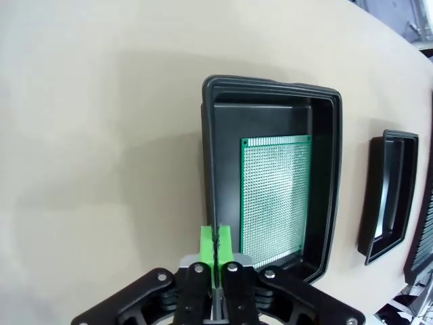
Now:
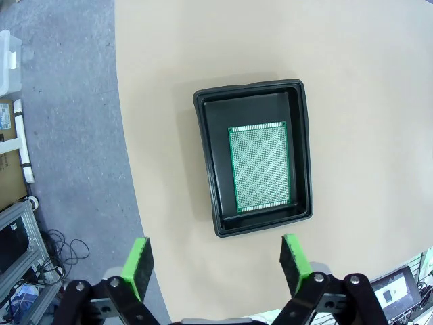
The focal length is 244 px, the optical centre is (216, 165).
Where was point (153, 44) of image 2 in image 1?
out of view
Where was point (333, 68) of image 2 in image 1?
[82, 125]
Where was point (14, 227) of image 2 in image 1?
out of view
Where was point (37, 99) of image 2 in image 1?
out of view
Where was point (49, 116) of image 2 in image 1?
out of view
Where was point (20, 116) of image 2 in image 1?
out of view
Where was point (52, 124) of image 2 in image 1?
out of view
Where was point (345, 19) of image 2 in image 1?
[134, 25]
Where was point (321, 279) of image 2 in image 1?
on the gripper
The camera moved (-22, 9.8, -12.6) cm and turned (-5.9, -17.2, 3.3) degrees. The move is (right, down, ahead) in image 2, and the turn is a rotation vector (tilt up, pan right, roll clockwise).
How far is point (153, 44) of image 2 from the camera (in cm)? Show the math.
Match in image 1: out of view, so can't triangulate
Depth ≈ 27.9 cm
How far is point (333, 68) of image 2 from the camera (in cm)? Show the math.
Match in image 1: (82, 125)
Lens distortion: too large to triangulate
Depth ≈ 30.7 cm
